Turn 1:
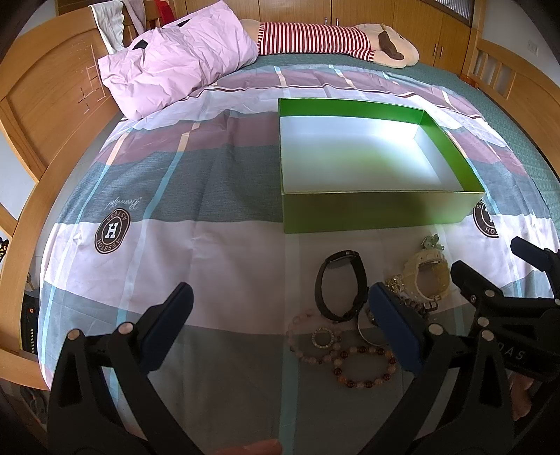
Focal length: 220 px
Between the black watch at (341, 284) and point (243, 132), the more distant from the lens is point (243, 132).
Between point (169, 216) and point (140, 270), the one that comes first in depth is point (140, 270).
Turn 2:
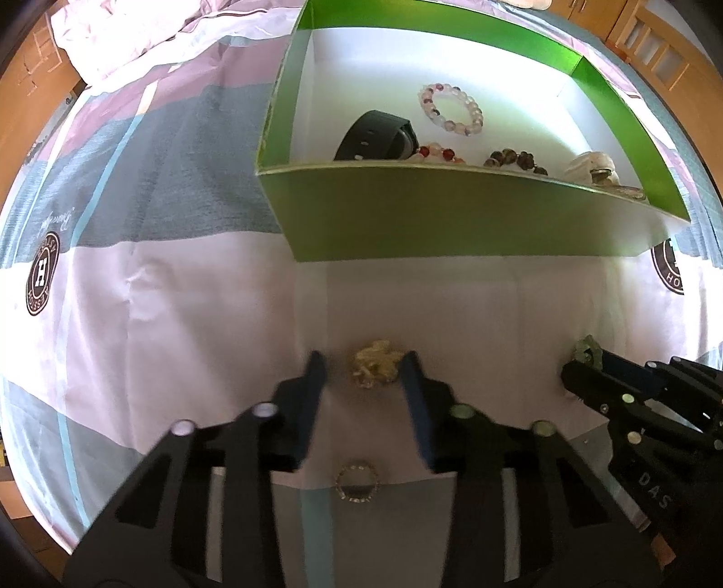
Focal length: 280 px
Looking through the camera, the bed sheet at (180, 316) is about 12.7 cm away.
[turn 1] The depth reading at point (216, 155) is 33.9 cm.
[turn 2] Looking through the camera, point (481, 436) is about 6.7 cm away.
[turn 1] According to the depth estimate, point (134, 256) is 24.2 cm from the camera.
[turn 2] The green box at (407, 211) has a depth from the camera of 9.7 cm.
